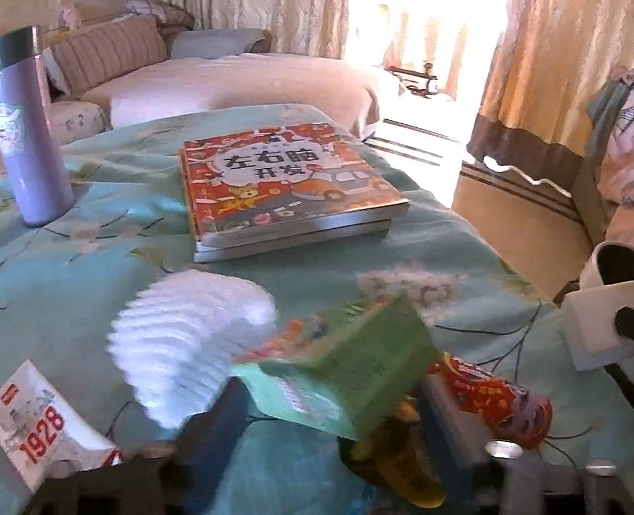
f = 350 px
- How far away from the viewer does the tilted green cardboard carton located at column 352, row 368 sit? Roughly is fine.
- 10 centimeters
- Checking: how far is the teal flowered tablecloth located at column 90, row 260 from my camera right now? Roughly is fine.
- 22 centimeters
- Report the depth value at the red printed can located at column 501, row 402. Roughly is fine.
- 14 centimeters
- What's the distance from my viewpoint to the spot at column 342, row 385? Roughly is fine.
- 10 centimeters
